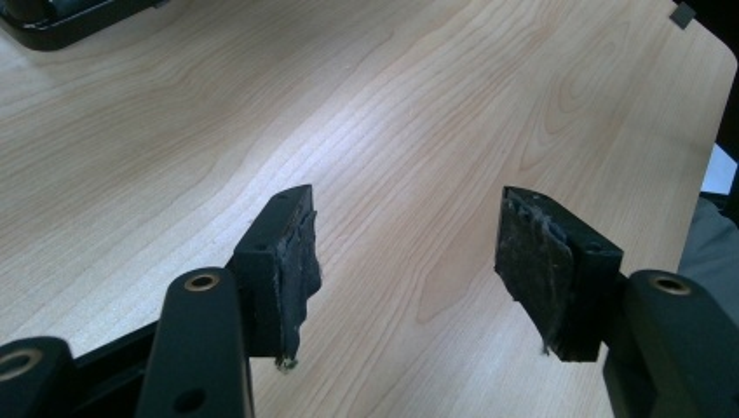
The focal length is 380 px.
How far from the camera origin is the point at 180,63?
0.206 meters

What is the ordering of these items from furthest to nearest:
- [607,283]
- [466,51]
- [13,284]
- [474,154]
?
[466,51]
[474,154]
[13,284]
[607,283]

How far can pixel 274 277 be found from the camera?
0.075 metres

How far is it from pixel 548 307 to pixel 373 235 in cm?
12.6

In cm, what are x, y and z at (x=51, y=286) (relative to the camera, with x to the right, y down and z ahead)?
(-12.7, 3.1, 15.0)

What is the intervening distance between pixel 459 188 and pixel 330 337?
4.54 inches

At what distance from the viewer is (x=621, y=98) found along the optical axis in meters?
0.318

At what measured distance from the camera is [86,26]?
0.632 feet

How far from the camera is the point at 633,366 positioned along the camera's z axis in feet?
0.207

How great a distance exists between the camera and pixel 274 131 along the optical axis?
0.679 ft

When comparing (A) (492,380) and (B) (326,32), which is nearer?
(A) (492,380)

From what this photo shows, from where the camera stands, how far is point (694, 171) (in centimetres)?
30.9

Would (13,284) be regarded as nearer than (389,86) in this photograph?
Yes

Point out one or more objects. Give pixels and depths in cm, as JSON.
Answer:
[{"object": "bare table", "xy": [264, 131], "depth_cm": 20.5}]

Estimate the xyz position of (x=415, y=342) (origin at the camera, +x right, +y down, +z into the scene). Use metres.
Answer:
(0.023, 0.065, 0.185)

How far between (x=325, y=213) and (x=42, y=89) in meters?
0.146

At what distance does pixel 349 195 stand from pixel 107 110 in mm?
127

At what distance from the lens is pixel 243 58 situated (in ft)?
0.720
